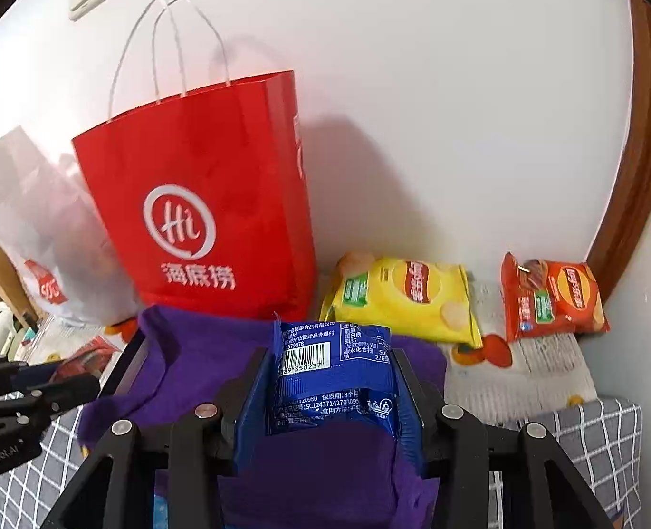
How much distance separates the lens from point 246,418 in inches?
2.86

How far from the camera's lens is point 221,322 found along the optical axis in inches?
12.29

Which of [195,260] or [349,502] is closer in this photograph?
[349,502]

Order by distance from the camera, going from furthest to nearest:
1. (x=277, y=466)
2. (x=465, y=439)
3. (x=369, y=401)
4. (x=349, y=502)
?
(x=277, y=466) → (x=349, y=502) → (x=369, y=401) → (x=465, y=439)

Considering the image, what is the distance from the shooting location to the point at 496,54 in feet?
0.727

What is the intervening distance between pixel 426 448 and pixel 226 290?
270mm

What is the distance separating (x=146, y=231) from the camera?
26.4 centimetres

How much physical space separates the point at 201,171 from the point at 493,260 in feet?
1.276

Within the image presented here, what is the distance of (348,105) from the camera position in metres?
0.291

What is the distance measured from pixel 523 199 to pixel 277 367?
379 millimetres

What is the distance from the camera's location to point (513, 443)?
5.9 cm

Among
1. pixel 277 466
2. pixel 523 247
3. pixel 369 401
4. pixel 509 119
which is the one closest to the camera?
pixel 369 401

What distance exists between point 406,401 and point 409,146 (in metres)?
0.299

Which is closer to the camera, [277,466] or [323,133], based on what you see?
[277,466]

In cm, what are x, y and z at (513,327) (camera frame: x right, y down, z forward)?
(23.5, 7.6, 30.4)

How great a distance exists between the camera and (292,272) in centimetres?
27.0

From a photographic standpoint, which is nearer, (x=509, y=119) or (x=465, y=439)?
(x=465, y=439)

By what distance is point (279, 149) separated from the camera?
0.204 m

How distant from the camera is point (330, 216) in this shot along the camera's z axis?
0.375m

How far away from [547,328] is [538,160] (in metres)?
0.218

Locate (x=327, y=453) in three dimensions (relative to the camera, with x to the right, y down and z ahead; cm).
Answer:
(0.1, 16.7, 22.0)

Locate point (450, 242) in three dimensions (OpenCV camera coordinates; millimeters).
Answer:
(170, -31, 375)

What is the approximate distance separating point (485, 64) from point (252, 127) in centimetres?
26.5
